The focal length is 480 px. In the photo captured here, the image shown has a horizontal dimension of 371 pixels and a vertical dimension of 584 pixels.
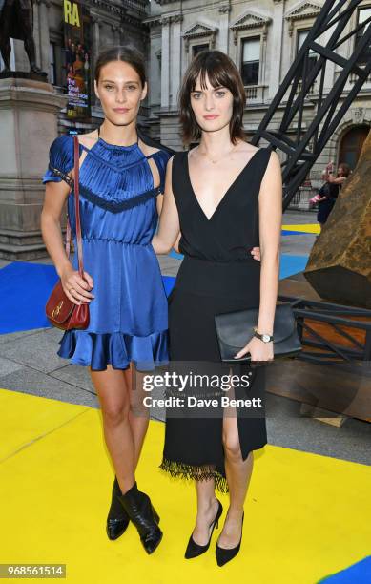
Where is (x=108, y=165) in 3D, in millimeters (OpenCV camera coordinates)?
(-301, -492, 1853)

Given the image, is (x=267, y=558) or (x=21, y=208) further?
(x=21, y=208)

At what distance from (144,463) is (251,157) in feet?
5.70

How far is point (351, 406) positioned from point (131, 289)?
6.21 feet

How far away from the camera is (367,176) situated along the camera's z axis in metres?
3.84

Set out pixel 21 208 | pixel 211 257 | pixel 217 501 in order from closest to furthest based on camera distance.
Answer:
pixel 211 257
pixel 217 501
pixel 21 208

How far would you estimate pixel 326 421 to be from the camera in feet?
10.0

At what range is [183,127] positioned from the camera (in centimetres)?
192

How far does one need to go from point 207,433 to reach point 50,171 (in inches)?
47.2

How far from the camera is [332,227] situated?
402cm

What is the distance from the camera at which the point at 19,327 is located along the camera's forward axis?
15.7 feet

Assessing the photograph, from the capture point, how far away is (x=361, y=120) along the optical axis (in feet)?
70.8

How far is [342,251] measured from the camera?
3.72 m

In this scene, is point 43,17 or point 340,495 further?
point 43,17

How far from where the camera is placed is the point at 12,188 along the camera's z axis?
8117mm

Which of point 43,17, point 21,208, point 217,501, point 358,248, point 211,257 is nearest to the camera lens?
point 211,257

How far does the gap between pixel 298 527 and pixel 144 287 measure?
1.29m

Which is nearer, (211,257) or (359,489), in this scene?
(211,257)

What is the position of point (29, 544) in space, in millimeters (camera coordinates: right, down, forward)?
(-655, 1056, 1990)

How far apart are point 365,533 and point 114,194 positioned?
1.81 metres

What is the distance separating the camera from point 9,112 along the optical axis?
7973 mm

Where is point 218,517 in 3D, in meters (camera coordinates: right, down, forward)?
(0.15, 1.01, 2.13)

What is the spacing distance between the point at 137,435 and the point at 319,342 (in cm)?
209
